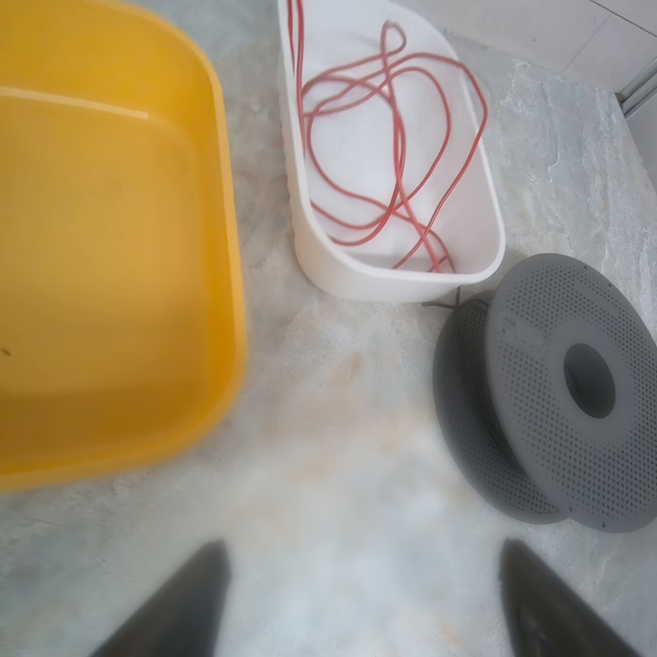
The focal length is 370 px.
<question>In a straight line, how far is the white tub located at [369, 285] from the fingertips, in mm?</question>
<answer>About 178mm</answer>
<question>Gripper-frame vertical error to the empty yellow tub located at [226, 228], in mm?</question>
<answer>Up: 55mm</answer>
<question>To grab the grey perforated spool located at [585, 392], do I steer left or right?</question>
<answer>Right</answer>
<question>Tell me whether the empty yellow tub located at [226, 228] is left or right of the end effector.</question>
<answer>Left</answer>
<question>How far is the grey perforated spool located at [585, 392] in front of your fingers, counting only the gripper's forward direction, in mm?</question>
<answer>About 191mm</answer>
